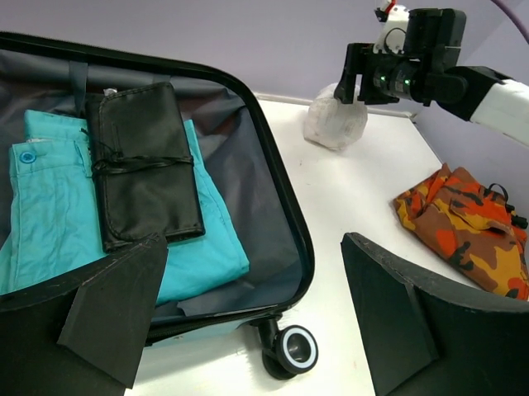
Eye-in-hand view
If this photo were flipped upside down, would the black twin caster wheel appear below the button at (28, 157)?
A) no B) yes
A
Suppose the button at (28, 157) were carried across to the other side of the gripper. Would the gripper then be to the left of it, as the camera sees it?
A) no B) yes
B
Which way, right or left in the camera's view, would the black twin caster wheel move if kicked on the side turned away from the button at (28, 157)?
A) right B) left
B
